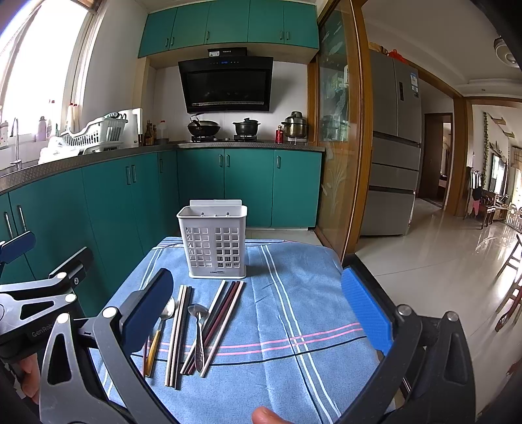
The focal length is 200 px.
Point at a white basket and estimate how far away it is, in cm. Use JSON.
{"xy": [212, 225], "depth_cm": 39.6}
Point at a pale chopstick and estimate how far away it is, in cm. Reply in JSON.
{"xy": [241, 284], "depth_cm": 42.3}
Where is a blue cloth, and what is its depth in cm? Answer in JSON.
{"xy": [296, 352], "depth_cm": 25.9}
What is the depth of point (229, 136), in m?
2.039
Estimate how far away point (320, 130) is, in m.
1.736
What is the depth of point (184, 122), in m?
1.953
